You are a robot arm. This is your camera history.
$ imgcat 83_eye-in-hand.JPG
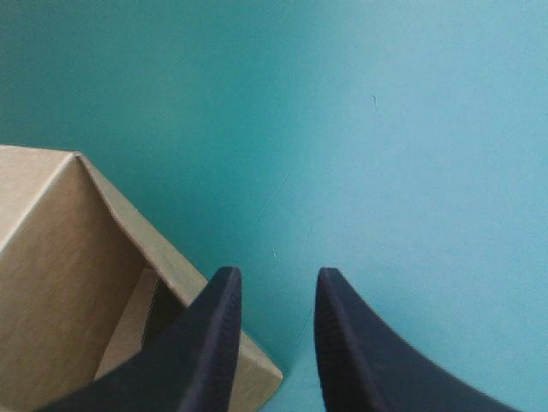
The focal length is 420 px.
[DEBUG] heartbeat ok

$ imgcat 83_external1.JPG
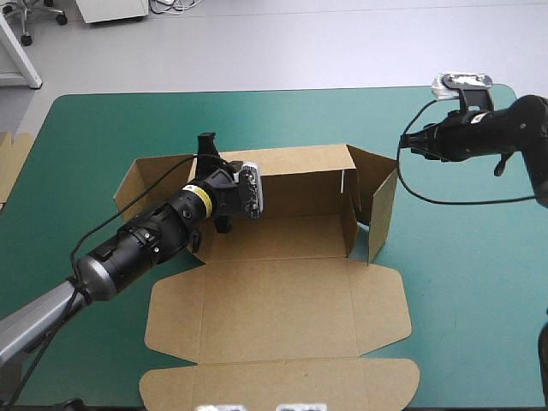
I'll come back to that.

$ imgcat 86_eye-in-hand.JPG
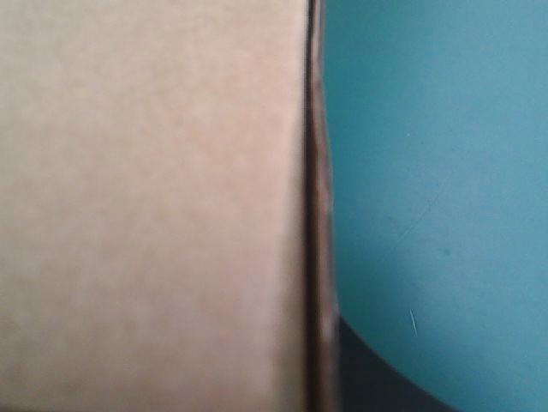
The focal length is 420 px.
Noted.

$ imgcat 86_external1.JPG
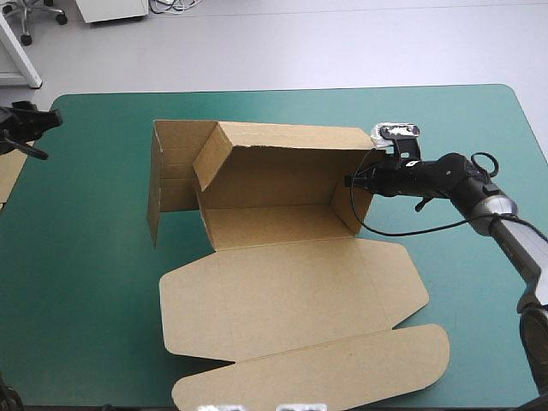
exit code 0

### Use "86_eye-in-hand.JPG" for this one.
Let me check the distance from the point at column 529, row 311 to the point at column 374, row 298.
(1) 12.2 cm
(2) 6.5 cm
2

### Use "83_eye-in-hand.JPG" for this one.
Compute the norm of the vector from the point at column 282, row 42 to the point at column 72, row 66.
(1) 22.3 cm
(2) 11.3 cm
1

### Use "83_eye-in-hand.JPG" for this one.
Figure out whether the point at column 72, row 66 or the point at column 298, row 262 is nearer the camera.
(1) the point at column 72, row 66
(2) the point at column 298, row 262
2

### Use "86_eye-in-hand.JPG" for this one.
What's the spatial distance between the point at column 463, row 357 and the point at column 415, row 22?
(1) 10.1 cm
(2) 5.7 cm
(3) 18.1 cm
3

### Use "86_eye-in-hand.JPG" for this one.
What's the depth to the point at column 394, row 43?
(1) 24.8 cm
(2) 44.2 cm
1

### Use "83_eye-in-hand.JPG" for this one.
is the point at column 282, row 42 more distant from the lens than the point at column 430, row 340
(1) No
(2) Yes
2

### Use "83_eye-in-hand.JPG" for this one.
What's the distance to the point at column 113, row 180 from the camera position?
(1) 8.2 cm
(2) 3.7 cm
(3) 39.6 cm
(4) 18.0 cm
3

